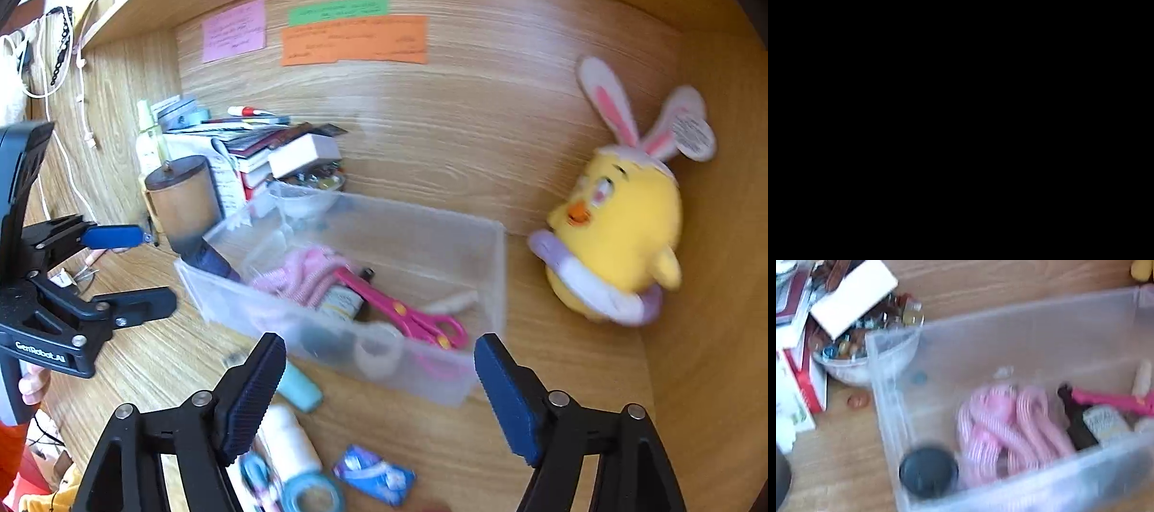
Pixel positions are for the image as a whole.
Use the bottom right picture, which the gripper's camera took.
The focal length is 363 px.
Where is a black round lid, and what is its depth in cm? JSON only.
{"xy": [928, 470], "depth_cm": 15.0}
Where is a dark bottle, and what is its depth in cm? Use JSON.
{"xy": [1092, 422], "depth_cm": 23.0}
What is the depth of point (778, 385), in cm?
25.7
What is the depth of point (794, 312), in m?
0.228
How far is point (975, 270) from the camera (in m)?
0.367
